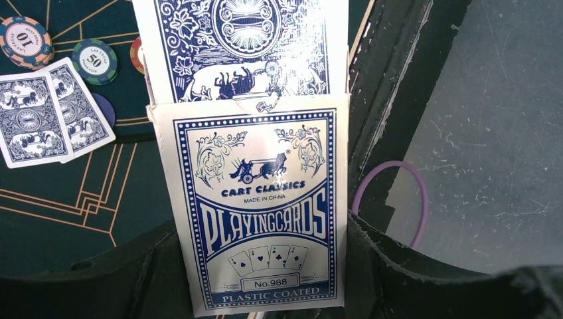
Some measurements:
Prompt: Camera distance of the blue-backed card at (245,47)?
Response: Around 0.089 m.

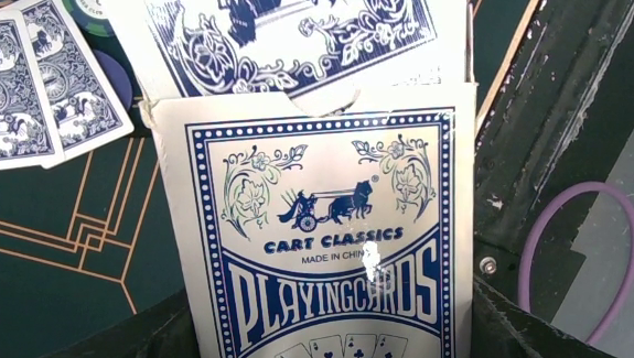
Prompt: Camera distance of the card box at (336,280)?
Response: Around 0.099 m.

